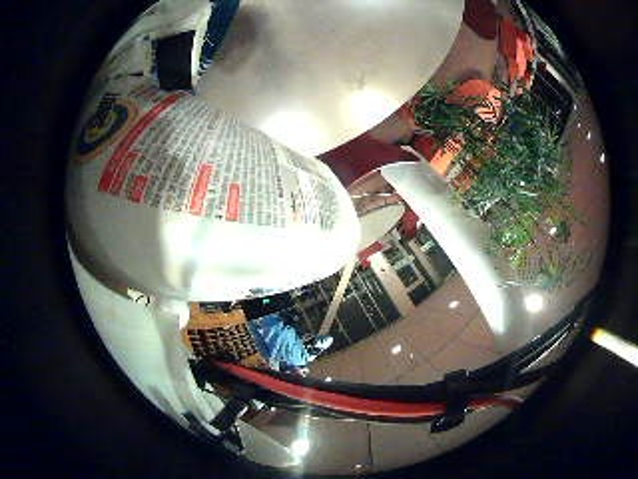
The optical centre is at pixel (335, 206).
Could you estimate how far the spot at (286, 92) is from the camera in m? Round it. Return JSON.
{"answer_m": 0.2}
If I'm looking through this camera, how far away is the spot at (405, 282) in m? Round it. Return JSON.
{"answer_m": 3.7}
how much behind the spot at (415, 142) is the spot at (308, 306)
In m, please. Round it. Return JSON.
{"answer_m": 1.9}
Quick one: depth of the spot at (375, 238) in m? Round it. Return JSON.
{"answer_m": 1.4}
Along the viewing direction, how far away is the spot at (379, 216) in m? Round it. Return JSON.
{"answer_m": 1.0}
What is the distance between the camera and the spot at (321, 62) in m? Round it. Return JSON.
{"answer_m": 0.2}
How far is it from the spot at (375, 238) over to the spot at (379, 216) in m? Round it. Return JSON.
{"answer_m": 0.5}
